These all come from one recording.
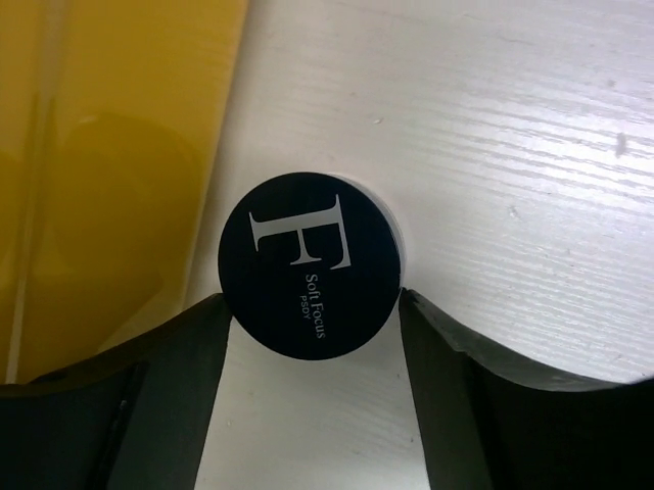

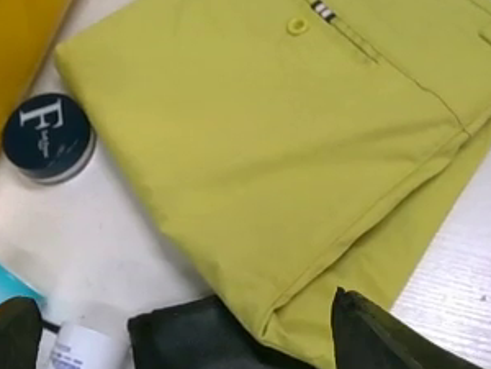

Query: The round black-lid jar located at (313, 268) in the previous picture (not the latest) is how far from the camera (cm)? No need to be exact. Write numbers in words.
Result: thirteen centimetres
